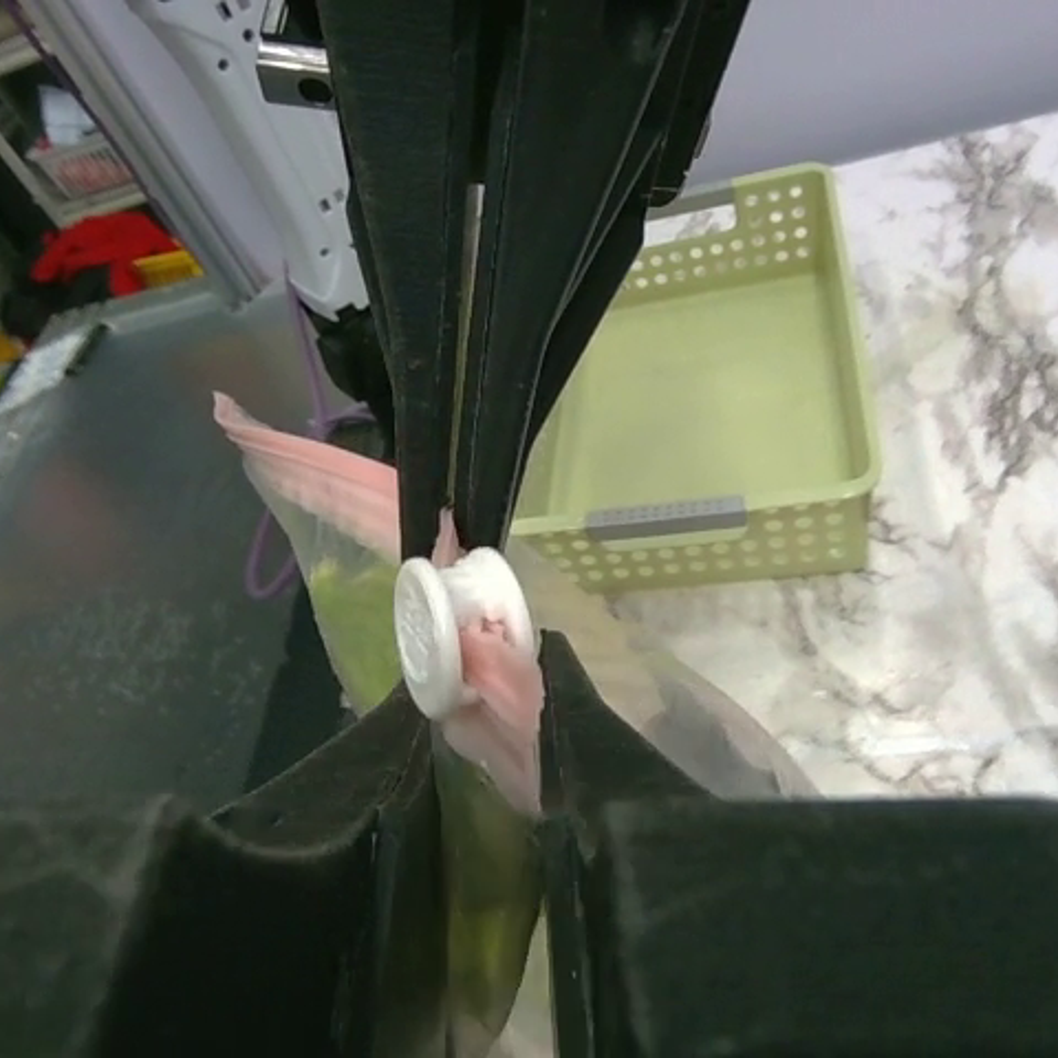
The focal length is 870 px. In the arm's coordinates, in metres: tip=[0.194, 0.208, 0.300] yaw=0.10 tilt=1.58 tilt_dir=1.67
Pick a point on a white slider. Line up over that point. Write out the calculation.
White slider: pixel (437, 605)
Going straight down, the gripper lands at: (503, 648)
Offset right in the image ≈ 0.002 m
Offset up in the image ≈ -0.013 m, after correcting for the viewing angle (in raw pixels, the point is above the landing spot)
Image right, in the arm's axes = (cos(yaw), sin(yaw)) = (cos(0.10), sin(0.10)) = (0.995, 0.100)
Image up, in the arm's axes = (-sin(yaw), cos(yaw)) = (-0.100, 0.995)
Move = offset right × image right + offset up × image up = 0.002 × (0.995, 0.100) + (-0.013) × (-0.100, 0.995) = (0.003, -0.013) m
Target = tip + move = (0.194, 0.208) + (0.003, -0.013) = (0.197, 0.195) m
Length of the move = √(0.003² + (-0.013)²) = 0.013 m
Lined up before moving (within 0.02 m)? 0.013 < 0.02, so yes
